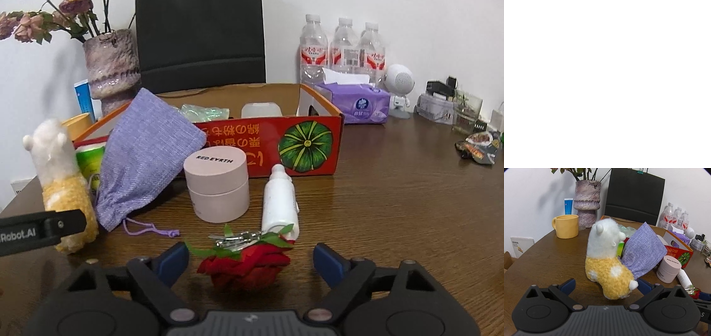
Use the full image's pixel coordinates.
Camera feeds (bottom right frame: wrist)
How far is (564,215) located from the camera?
1.202 ft

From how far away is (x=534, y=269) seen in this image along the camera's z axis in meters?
0.191

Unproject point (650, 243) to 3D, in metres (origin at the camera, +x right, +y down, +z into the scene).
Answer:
(0.101, -0.027, 0.205)

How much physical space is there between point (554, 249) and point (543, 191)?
52.1 cm

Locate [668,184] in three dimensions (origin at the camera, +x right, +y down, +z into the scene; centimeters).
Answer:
(37.8, -43.3, 37.1)

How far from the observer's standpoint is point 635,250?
20.0cm

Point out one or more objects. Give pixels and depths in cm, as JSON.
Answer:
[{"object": "white-and-yellow plush alpaca", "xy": [607, 261], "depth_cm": 15.3}, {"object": "yellow mug", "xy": [567, 226], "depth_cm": 31.8}, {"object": "black paper bag", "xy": [634, 195], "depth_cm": 35.5}]

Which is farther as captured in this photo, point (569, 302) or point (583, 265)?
point (583, 265)

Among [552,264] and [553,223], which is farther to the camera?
[553,223]

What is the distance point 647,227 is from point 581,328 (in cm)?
22.7

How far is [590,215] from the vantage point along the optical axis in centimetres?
44.1

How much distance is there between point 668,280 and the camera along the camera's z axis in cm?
20.0

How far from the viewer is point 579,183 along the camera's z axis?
0.336m

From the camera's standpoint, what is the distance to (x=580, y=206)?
1.284 feet

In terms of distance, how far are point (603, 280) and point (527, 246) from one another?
36.00 inches

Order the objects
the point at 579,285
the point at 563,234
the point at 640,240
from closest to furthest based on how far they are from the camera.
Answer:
the point at 579,285, the point at 640,240, the point at 563,234

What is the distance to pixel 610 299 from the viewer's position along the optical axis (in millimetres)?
161

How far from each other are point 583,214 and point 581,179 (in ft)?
0.664
